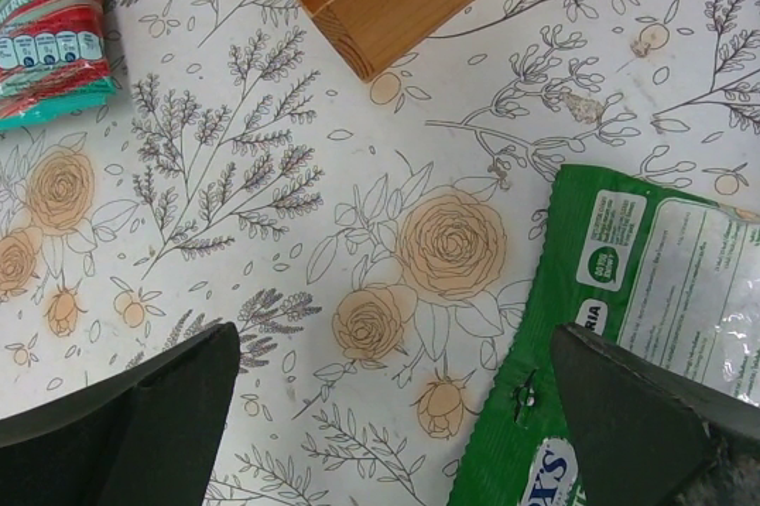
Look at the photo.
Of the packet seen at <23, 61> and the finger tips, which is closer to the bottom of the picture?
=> the finger tips
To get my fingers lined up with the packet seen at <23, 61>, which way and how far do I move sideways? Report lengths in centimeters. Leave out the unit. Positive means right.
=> -15.3
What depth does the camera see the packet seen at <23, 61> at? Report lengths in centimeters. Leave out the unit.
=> 22.4
